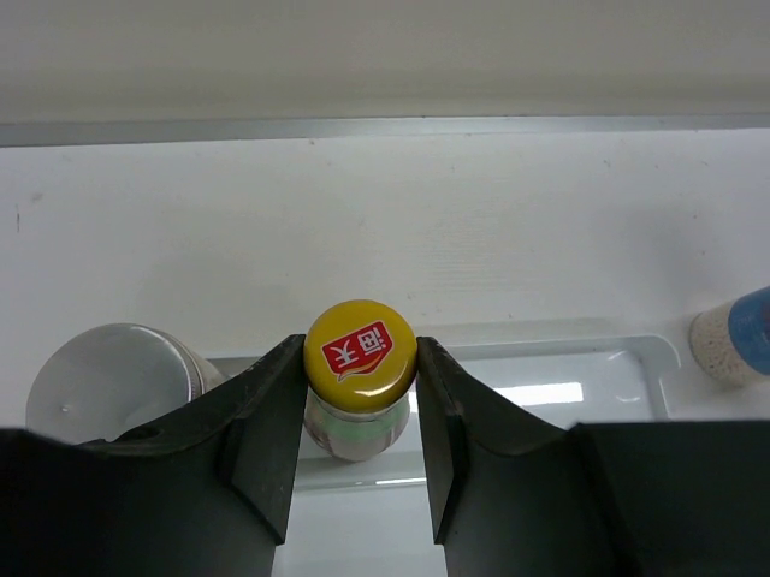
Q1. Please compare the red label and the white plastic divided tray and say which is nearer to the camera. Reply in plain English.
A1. Comparing the red label with the white plastic divided tray, the nearer to the camera is the red label.

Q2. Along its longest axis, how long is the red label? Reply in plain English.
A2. The longest visible dimension of the red label is 0.7 inches.

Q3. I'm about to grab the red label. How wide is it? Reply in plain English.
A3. The red label is approximately 0.5 inches in width.

